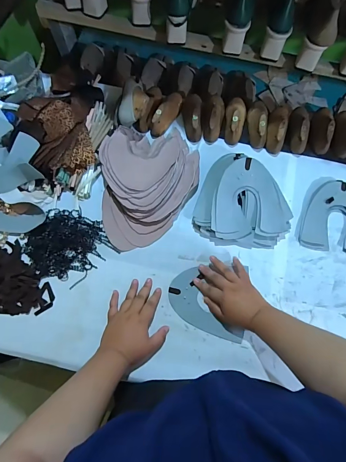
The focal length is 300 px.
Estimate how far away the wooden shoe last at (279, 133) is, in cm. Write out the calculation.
Endpoints: (281, 105), (272, 154)
Real size ≈ 12.4 cm
Size in the image = √((281 - 272)² + (154 - 105)²) = 50 px
Depth = focal length · real size / size in the image = 300 · 12.4 / 50 = 74.4 cm
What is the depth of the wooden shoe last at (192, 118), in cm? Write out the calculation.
Endpoints: (191, 93), (191, 142)
Real size ≈ 12.3 cm
Size in the image = 142 - 93 = 49 px
Depth = focal length · real size / size in the image = 300 · 12.3 / 49 = 75.3 cm
